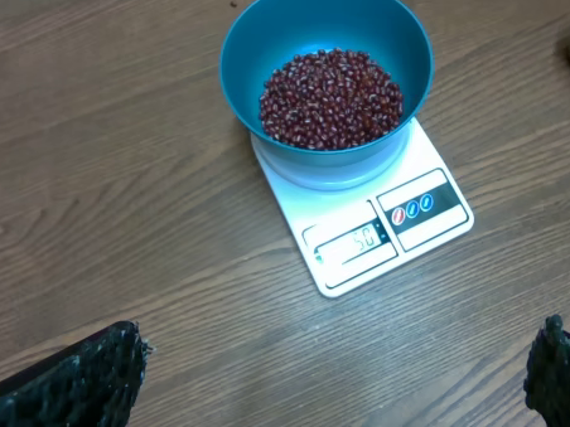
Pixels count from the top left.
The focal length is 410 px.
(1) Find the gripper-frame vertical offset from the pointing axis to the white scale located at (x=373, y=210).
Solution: 3.7 inches down
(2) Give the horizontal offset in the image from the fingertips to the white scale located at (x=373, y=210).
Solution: 1.1 inches to the right
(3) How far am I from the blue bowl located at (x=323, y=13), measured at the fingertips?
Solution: 13.6 inches
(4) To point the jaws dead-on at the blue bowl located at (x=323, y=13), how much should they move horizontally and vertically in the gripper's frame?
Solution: 0.7 inches to the left, 2.5 inches up
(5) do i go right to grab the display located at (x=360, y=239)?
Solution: yes
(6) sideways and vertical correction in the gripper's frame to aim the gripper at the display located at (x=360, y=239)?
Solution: 0.6 inches to the right, 4.5 inches down
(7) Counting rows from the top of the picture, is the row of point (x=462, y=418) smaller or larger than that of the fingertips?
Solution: larger
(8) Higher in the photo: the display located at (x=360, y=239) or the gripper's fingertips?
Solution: the display located at (x=360, y=239)
